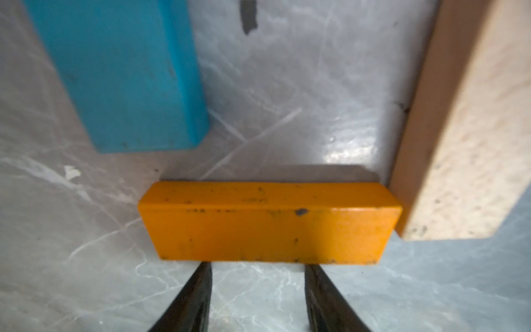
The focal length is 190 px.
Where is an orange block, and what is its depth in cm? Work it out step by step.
Location: (267, 227)
Endpoints: (142, 219), (396, 224)
Size in the image = √((396 − 142)² + (224 − 219)²) = 254 px
True size ≈ 8.6 cm
Distance = focal length × true size ÷ size in the image = 190 × 8.6 ÷ 254 = 6.4 cm
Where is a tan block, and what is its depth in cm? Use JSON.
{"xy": [459, 143], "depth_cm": 4.9}
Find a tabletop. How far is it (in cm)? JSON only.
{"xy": [302, 100], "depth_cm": 5.8}
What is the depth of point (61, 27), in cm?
3.8
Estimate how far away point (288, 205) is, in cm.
6.1
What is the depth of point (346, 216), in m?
0.061
